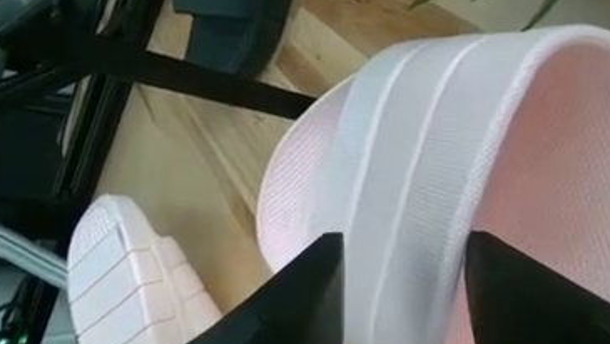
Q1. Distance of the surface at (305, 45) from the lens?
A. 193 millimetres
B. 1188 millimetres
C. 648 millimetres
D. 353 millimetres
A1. D

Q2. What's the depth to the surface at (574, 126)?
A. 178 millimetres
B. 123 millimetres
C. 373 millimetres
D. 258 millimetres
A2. B

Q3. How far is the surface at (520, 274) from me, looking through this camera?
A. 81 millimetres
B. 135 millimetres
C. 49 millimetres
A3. A

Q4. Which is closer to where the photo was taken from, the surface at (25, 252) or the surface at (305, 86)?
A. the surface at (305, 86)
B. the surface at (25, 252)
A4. A

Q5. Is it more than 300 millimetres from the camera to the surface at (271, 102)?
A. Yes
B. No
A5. B

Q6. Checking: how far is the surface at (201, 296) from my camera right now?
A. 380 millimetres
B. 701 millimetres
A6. A

